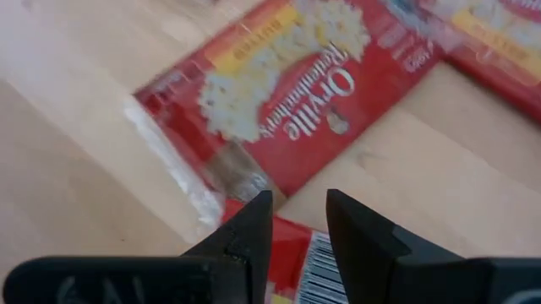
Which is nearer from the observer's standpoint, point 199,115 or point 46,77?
point 199,115

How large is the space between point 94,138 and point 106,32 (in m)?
0.08

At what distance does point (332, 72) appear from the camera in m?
0.16

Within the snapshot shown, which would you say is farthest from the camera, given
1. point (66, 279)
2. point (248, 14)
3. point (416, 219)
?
point (248, 14)

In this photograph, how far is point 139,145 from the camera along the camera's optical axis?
0.17 meters

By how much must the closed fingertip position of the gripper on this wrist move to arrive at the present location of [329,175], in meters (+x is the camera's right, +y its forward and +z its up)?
(0.022, 0.047, 0.006)

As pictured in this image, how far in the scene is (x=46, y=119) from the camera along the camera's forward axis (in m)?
0.17

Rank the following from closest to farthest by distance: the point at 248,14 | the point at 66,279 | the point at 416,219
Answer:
the point at 66,279
the point at 416,219
the point at 248,14

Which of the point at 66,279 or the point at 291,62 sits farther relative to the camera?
the point at 291,62

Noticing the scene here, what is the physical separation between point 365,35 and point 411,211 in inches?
4.18

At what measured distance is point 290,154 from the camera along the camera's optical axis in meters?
0.15

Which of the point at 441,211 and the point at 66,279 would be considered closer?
the point at 66,279

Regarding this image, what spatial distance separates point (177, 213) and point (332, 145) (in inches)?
3.69

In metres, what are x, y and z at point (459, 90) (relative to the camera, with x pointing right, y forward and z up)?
(0.117, 0.170, 0.039)

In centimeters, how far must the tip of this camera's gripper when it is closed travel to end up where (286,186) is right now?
3.8

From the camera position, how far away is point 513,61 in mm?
162

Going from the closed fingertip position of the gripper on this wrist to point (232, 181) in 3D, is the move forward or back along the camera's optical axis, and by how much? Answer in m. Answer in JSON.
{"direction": "forward", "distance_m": 0.039}

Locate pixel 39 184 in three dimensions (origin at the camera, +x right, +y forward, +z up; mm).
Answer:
(-136, 160, -18)

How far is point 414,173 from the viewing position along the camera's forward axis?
15.6 cm

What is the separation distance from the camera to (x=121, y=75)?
0.18 m

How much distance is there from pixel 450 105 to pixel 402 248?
142 mm

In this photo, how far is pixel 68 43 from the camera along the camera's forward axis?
0.19 meters

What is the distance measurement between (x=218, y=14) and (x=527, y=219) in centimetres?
22.4

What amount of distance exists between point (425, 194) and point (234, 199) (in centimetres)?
10.5

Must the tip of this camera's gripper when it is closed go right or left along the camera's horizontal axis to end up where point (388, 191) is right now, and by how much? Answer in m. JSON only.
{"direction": "right", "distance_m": 0.055}

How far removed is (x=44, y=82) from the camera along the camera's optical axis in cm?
18.0

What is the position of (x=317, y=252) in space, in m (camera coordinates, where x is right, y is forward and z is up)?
(0.021, 0.129, -0.046)
